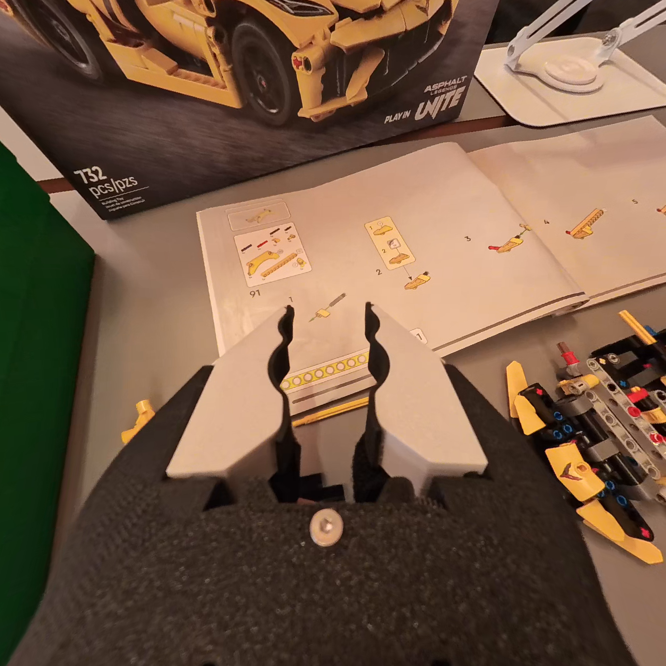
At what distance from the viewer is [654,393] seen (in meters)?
0.171

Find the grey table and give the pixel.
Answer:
(151, 288)

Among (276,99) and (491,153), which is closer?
(276,99)

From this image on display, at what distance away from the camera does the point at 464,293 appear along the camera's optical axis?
8.33 inches

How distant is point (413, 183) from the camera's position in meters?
0.260

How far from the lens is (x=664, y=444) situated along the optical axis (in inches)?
6.26

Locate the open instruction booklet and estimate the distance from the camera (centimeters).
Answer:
(360, 252), 23.7 centimeters

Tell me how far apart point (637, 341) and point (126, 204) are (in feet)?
1.299

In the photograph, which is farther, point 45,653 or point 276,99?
point 276,99

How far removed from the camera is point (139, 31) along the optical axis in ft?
0.552

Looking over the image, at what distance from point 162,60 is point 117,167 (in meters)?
0.083

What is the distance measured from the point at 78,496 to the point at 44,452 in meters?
0.033

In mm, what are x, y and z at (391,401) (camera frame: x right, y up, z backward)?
(17, -20, -80)

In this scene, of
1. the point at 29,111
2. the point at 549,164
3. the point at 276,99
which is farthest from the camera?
the point at 549,164

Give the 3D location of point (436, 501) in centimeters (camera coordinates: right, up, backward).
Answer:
(2.4, -3.8, -6.4)

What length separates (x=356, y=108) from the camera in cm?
26.0

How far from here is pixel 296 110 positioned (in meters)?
0.240

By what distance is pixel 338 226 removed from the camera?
0.249m

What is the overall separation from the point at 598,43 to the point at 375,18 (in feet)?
1.384
